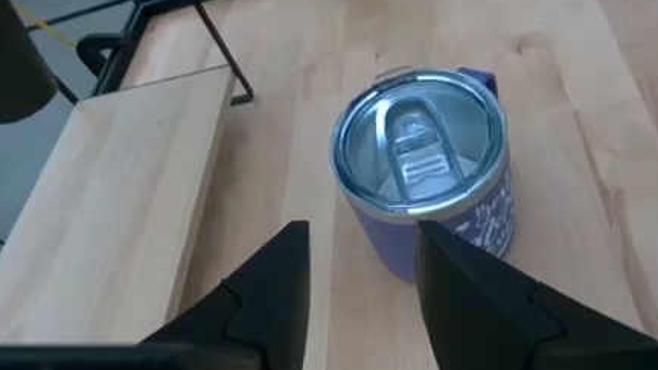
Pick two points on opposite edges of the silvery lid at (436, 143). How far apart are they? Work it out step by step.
Actual span ≈ 9.6 cm
Edge pixels: (332, 143), (506, 143)
Apparent span = 506 - 332 = 174 px
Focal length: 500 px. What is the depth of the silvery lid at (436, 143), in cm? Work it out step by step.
Distance from the camera = focal length * actual span / apparent span = 500 * 9.6 / 174 = 27.6 cm
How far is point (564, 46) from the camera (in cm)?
41.1
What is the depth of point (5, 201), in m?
1.945
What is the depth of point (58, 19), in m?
2.828
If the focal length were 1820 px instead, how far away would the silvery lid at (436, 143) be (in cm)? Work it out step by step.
Distance from the camera = focal length * actual span / apparent span = 1820 * 9.6 / 174 = 100.4 cm
